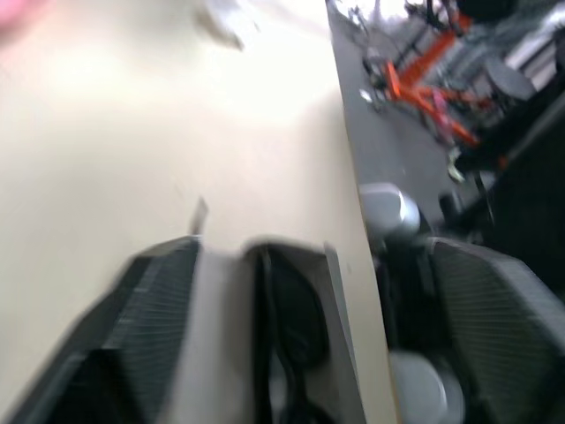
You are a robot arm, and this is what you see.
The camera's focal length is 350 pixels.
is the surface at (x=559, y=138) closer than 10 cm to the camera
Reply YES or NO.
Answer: NO
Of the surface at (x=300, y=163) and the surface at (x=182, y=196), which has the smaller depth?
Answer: surface at (x=182, y=196)
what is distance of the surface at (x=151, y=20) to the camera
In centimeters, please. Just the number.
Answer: 28.9
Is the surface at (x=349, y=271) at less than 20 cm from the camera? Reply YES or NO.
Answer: NO
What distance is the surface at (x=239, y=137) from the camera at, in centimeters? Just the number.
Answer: 26.0
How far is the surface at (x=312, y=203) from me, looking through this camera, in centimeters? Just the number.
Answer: 25.8
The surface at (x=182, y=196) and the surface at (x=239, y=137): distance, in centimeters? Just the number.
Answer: 7.4
